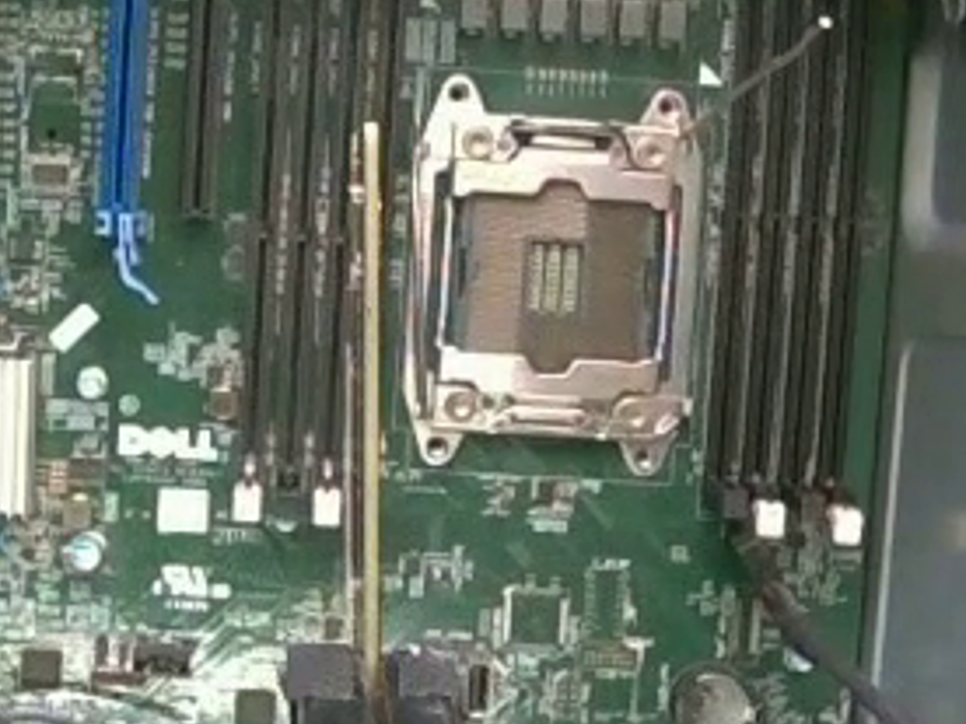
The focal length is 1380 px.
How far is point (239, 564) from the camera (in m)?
0.372
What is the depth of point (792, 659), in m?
0.373
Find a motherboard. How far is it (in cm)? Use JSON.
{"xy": [530, 5], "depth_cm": 36.4}
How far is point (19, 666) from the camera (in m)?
0.372
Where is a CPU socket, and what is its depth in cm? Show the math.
Location: (551, 218)
Endpoints: (543, 433), (559, 119)
Apparent size = √((559 − 543)² + (433 − 119)²) = 314 px
True size ≈ 8.4 cm
Depth = focal length × true size / apparent size = 1380 × 8.4 / 314 = 36.9 cm
